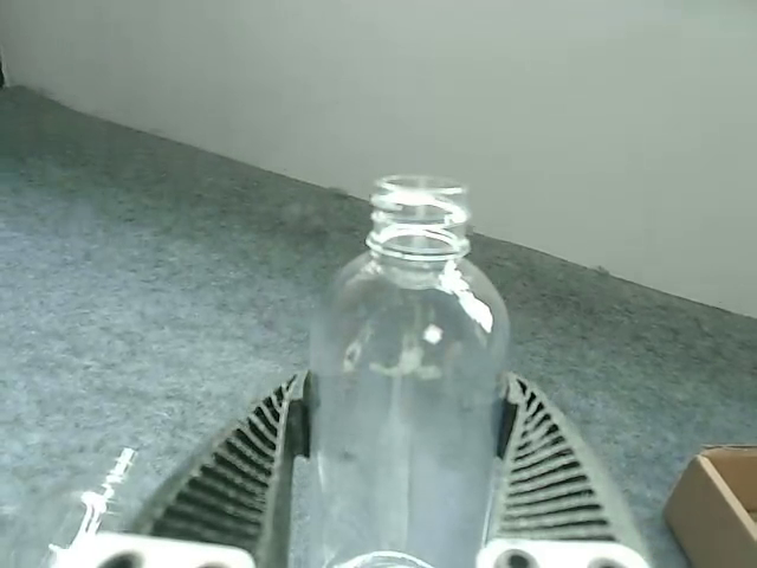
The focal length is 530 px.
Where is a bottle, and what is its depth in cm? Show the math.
Position in the image: (411, 334)
Endpoints: (312, 370), (502, 374)
Size in the image = sqrt((502 - 312)**2 + (374 - 370)**2) = 190 px
Real size ~ 4.2 cm
Distance = focal length * real size / size in the image = 530 * 4.2 / 190 = 11.7 cm
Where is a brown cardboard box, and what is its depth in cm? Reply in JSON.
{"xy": [711, 509], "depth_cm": 21.5}
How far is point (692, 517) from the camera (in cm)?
22.5
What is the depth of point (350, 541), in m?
0.124
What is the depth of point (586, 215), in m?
0.428
